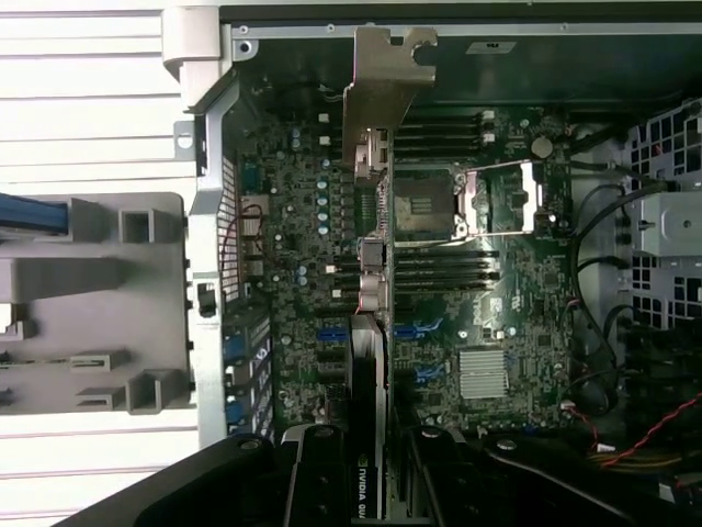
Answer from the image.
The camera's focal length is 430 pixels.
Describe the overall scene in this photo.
A robot gripper at the bottom of the view holds an expansion card on edge above an open computer case. Inside the case is a green circuit board with slots, a processor socket and cables. To the left, a grey fixture with moulded slots rests on a white slatted surface.
Please report the distance between the lens and the surface at (336, 154). Use a full sentence.
Looking through the camera, the surface at (336, 154) is about 39.5 cm away.
The surface at (451, 45) vs the motherboard located at (284, 242), which is nearer the lens? Use a full sentence.
Of the surface at (451, 45) and the motherboard located at (284, 242), the lower depth value goes to the surface at (451, 45).
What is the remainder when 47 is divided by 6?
The remainder is 5.
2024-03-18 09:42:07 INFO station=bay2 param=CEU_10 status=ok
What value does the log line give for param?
The log line gives param as CEU_10.
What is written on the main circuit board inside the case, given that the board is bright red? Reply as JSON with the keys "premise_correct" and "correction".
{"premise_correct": false, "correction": "The main circuit board is green, not bright red."}
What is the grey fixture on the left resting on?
The grey fixture is resting on a white slatted surface.
Are the camera and the surface at (682, 97) separated by more than 20 cm?
Yes.
